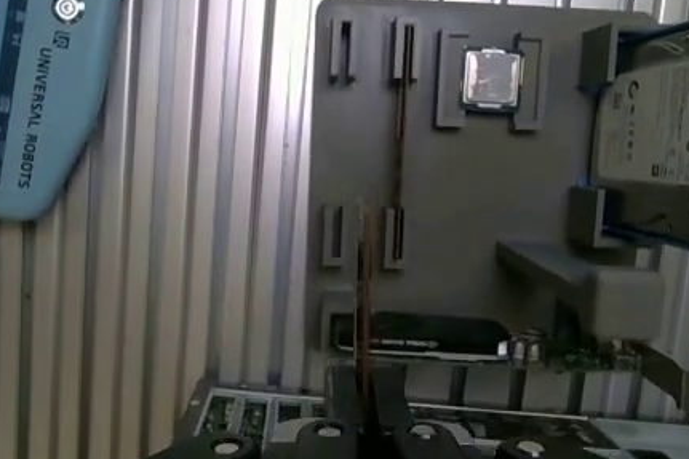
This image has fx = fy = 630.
Operator: Depth check: which is nearer the camera, the grey tray near x=442, y=224 or the silver hard drive near x=673, y=117?
Robot: The closer one is the silver hard drive.
Operator: How much jaw opening does the small square processor chip near x=493, y=79 require in cm?
Robot: Somewhere near 3.3 centimeters.
